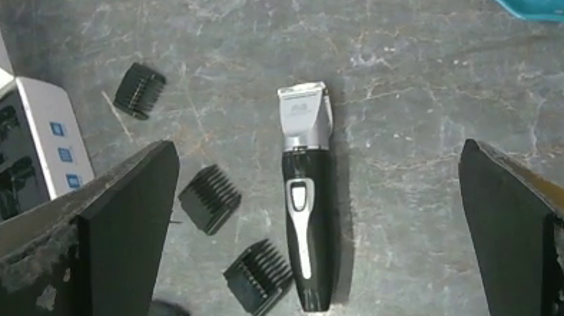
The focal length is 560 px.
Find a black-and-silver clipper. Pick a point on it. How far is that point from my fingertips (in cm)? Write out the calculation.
Where the fingertips would meet: at (317, 155), depth ≈ 14.9 cm
Black-and-silver clipper: at (307, 119), depth ≈ 45.8 cm
Forward = object depth - fingertip depth = 45.8 - 14.9 = 30.9 cm
Right of the fingertips ≈ -1.3 cm
Down from the fingertips ≈ 1.4 cm
Distance = √(forward² + right² + down²) = √(30.9² + (-1.3)² + 1.4²) = 31.0 cm
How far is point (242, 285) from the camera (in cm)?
47.3
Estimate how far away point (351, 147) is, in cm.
47.5
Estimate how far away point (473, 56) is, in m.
0.45
